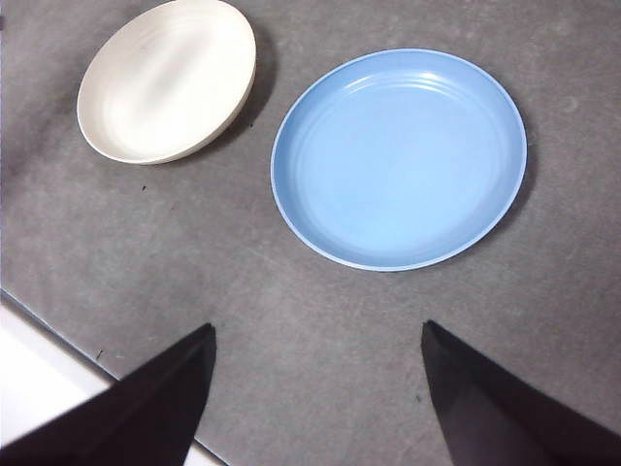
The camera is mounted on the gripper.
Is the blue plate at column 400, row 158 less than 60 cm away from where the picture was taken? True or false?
True.

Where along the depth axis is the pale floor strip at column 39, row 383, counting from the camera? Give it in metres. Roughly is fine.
That's 0.38 m.

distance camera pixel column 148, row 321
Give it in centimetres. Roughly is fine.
Estimated at 38 cm.

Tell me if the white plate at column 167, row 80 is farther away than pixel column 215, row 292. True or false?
True.

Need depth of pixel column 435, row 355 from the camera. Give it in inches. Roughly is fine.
About 4 in.

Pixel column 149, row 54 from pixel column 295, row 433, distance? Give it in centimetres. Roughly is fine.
~42 cm

